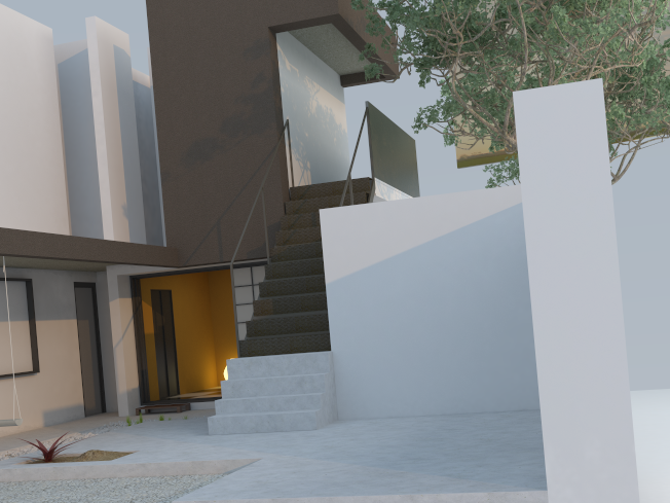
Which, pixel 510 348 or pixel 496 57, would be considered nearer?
pixel 510 348

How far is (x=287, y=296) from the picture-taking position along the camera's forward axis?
35.2 feet

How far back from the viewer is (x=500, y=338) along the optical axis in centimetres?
909

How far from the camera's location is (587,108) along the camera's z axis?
5052 mm

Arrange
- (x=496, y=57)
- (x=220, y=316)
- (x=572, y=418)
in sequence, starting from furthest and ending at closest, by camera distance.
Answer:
(x=220, y=316), (x=496, y=57), (x=572, y=418)

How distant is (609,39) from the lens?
10.9m

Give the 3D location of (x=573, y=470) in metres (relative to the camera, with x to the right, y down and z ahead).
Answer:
(1.33, 1.21, 4.97)

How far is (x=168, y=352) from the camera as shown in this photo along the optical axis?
47.2 feet

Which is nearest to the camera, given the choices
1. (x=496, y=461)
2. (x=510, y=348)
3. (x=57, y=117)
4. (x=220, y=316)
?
(x=496, y=461)

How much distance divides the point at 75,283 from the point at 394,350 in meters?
6.17

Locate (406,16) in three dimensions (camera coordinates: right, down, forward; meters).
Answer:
(0.83, -2.72, 10.80)

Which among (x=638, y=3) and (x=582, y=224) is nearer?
(x=582, y=224)

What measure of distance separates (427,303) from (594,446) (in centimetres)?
443

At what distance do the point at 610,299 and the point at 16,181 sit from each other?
9.59 m

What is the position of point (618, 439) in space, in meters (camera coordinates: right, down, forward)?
(1.55, 1.03, 4.91)

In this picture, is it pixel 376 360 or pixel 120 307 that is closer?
pixel 376 360

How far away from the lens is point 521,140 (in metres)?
5.14

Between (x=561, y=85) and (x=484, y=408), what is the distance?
15.5 feet

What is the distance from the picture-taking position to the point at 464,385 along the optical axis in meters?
9.16

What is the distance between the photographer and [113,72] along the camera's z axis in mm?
13716

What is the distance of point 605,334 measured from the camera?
4.96 meters

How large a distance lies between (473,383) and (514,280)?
112 cm

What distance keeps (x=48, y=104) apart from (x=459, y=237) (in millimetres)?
7154
